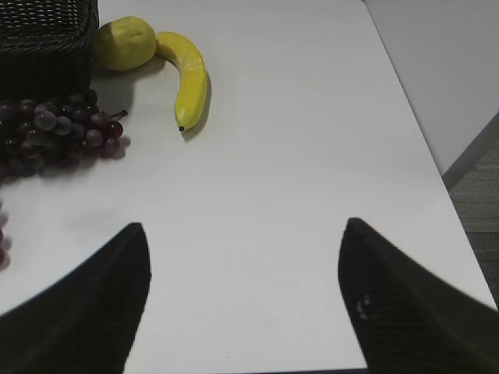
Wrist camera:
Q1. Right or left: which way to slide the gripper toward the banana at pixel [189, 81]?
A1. Left.

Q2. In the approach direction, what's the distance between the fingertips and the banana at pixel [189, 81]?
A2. 37.4 cm.

